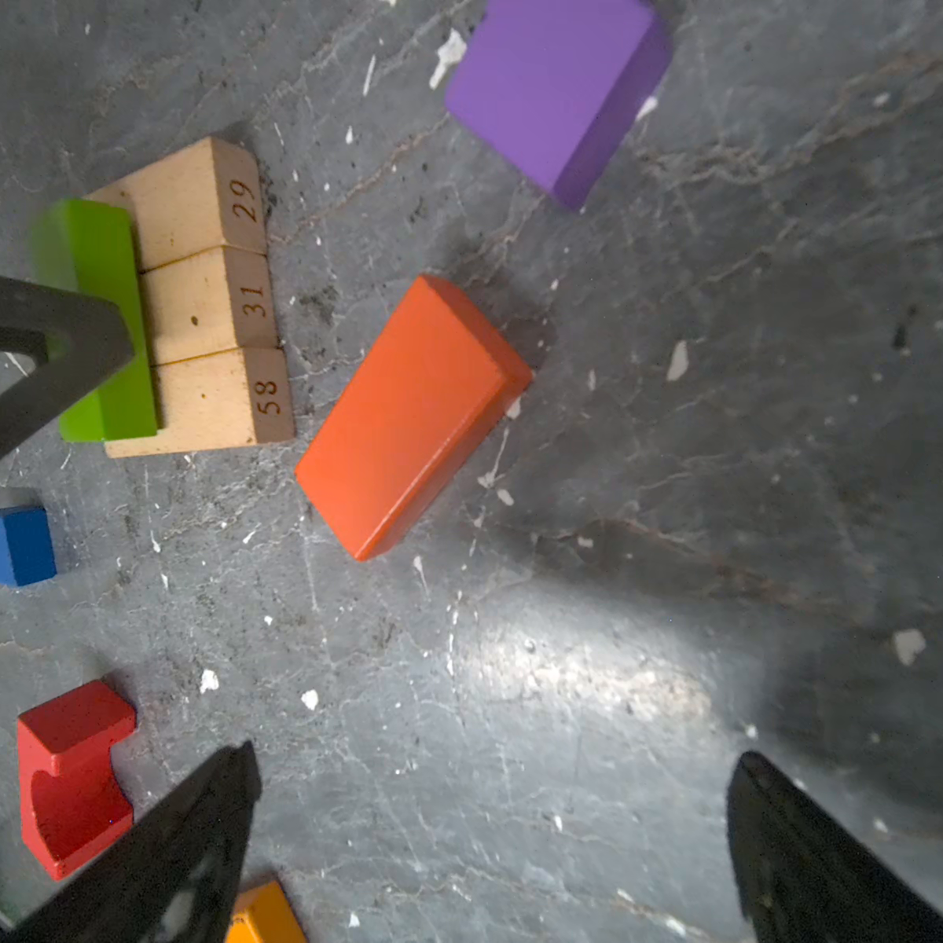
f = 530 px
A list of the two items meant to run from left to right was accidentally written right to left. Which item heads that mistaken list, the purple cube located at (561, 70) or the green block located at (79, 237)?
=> The purple cube
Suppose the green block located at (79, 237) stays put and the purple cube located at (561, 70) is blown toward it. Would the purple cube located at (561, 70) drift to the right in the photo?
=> No
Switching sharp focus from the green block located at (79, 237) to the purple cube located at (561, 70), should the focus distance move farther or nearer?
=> Nearer
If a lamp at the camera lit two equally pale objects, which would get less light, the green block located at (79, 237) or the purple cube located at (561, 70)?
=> The green block
